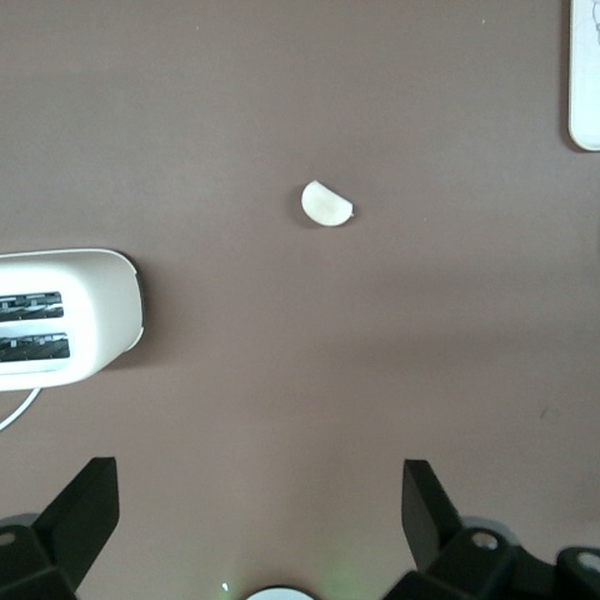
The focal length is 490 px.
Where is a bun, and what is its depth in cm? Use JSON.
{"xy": [326, 205], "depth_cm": 59.2}
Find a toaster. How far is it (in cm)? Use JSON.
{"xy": [13, 319], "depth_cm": 48.1}
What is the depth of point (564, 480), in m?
0.684
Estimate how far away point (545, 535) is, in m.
0.699
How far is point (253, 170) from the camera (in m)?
0.607
